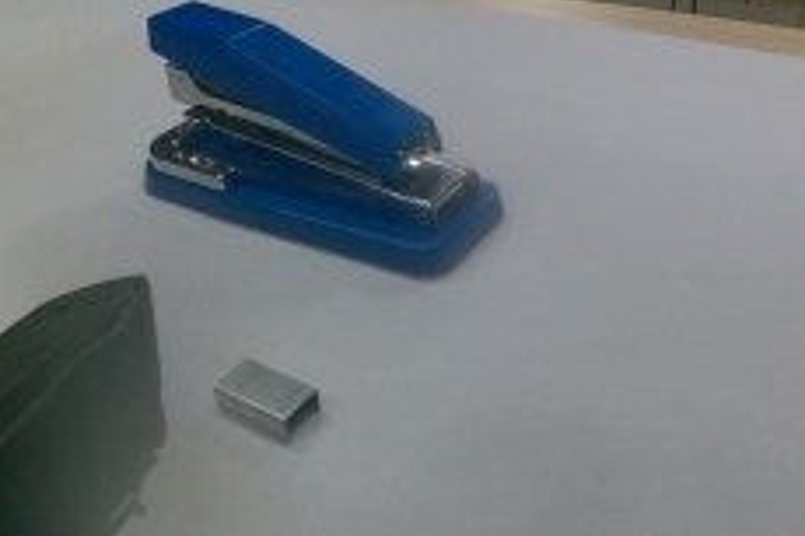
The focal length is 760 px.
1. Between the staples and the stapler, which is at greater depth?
The stapler lies farther out.
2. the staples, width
Probably around 0.014 metres.
